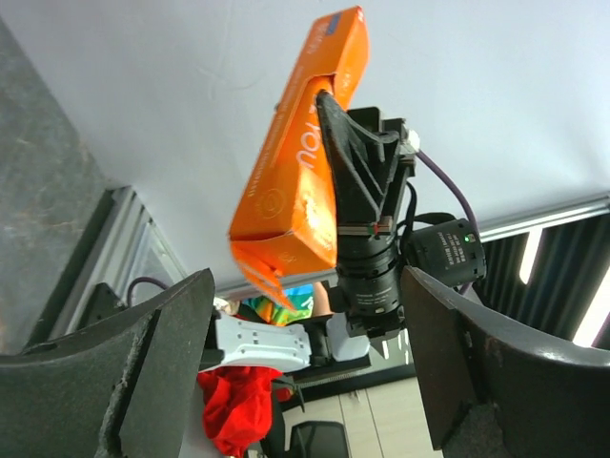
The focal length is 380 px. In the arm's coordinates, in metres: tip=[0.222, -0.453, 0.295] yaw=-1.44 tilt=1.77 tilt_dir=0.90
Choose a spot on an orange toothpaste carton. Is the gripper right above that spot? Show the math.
Orange toothpaste carton: pixel (282, 233)
Going straight down, the gripper lands: left of the picture
Offset right in the picture ≈ -0.019 m, ignoring height (the point only appears right of the landing spot because of the viewpoint)
Offset up in the picture ≈ -0.002 m
Picture right, in the arm's axes = (cos(yaw), sin(yaw)) = (cos(-1.44), sin(-1.44)) = (0.130, -0.991)
Picture up, in the arm's axes = (-sin(yaw), cos(yaw)) = (0.991, 0.130)
Move = offset right · picture right + offset up · picture up = -0.019 · (0.130, -0.991) + (-0.002) · (0.991, 0.130) = (-0.004, 0.019) m
Goal = tip + move = (0.222, -0.453) + (-0.004, 0.019) = (0.218, -0.434) m
Distance to move = √((-0.004)² + 0.019²) = 0.019 m
Lined up (within 0.02 m)? 0.019 < 0.02, so yes
